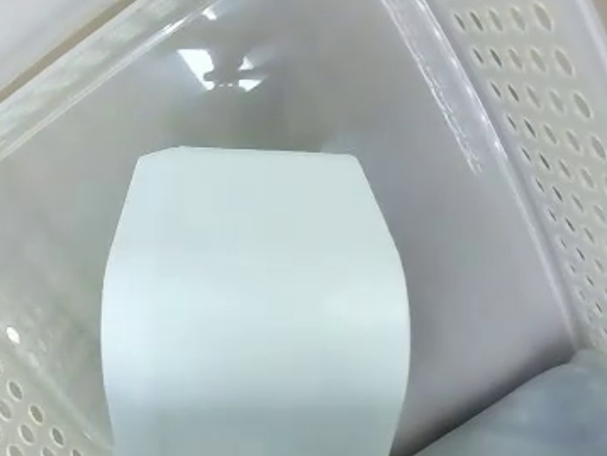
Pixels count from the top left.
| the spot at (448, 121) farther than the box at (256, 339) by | 10.0 cm |
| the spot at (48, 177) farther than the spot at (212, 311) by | 10.2 cm |
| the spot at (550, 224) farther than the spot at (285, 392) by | 10.1 cm |
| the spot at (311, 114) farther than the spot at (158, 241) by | 9.2 cm |
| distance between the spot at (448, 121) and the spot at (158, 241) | 12.2 cm |
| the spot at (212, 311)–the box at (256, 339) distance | 0.8 cm |
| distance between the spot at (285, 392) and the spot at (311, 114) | 11.4 cm |
